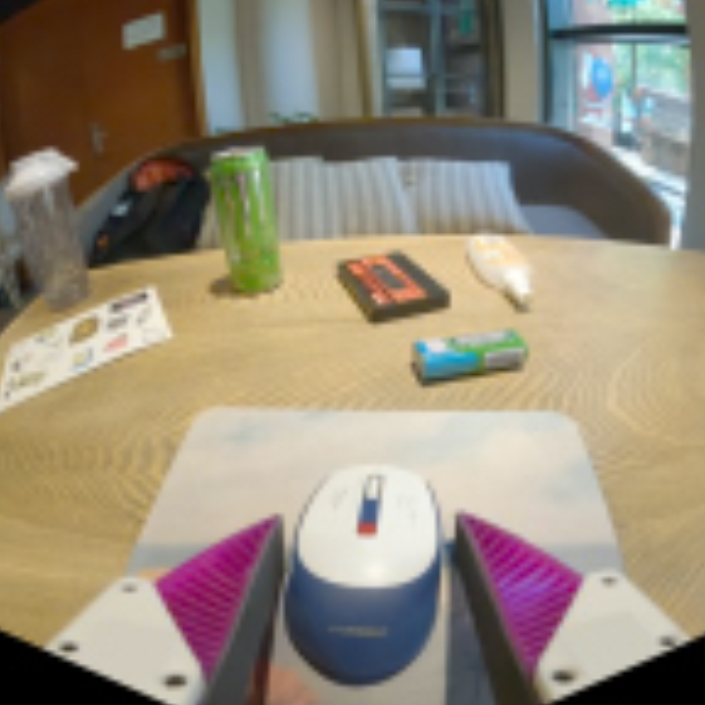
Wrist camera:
1. From this vantage point, how far off is pixel column 575, row 149?
(1) 123.5 centimeters
(2) 73.3 centimeters
(1) 123.5 centimeters
2. How much distance separates the camera from pixel column 168, row 110?
(1) 356.1 centimeters
(2) 247.2 centimeters
(2) 247.2 centimeters
3. Which is farther out, pixel column 296, row 477 or pixel column 305, row 227?
(1) pixel column 296, row 477
(2) pixel column 305, row 227
(2) pixel column 305, row 227
